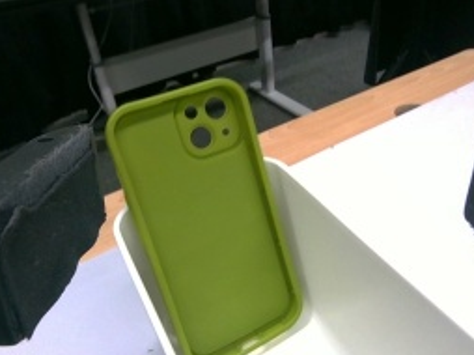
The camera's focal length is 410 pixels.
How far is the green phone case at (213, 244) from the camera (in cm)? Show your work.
Physical size ≈ 15.3 cm
Endpoints: (168, 92), (245, 353)
Apparent size = √((245 - 168)² + (353 - 92)²) = 272 px
Distance = focal length × physical size / apparent size = 410 × 15.3 / 272 = 23.1 cm
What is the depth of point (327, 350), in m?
0.23
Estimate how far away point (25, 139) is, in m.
1.86
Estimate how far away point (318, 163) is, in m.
0.40
